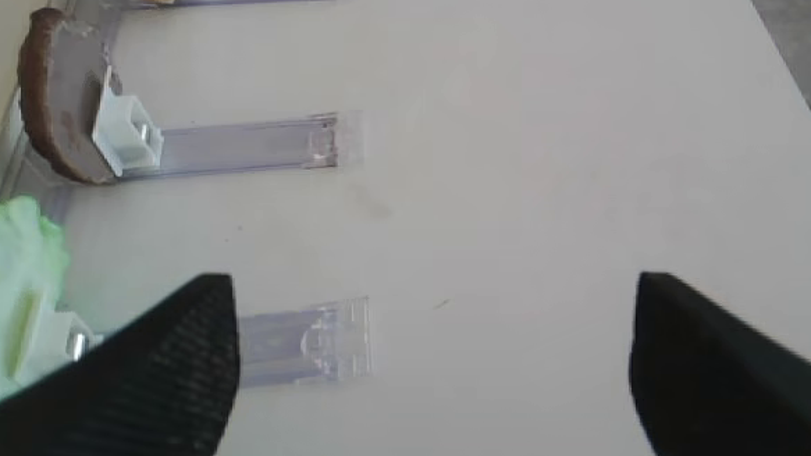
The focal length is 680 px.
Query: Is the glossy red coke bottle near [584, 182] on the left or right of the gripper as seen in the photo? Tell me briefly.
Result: No glossy red coke bottle in view, so I can't say.
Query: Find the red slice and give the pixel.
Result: I don't see the red slice anywhere in the frame.
